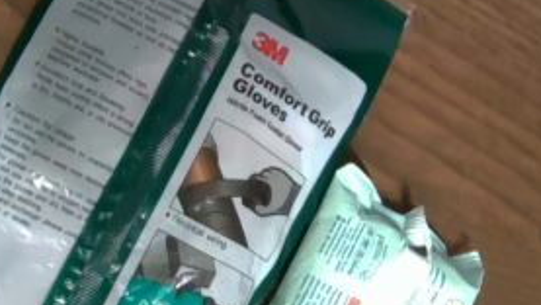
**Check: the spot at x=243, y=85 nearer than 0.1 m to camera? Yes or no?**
no

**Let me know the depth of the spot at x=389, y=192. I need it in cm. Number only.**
29.3

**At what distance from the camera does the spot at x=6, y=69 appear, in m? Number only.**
0.229

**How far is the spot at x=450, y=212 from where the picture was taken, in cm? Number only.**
30.4

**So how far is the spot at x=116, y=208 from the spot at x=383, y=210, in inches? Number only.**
4.5

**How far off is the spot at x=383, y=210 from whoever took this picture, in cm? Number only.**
27.6

